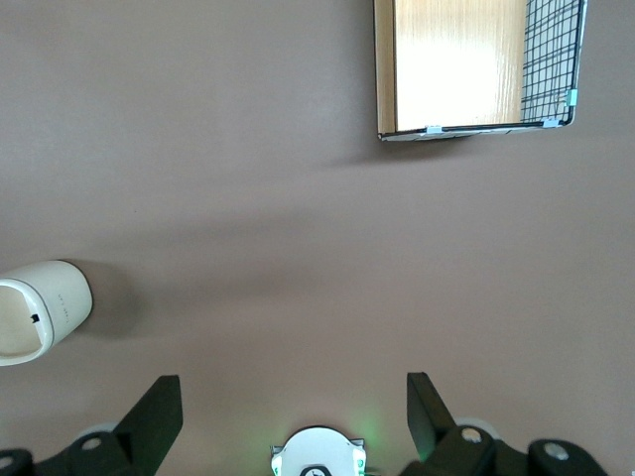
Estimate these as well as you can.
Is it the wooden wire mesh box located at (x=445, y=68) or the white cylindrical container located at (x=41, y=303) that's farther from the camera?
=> The more distant is the white cylindrical container.
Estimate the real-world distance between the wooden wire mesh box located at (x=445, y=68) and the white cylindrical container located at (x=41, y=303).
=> Straight line: 0.64 metres.
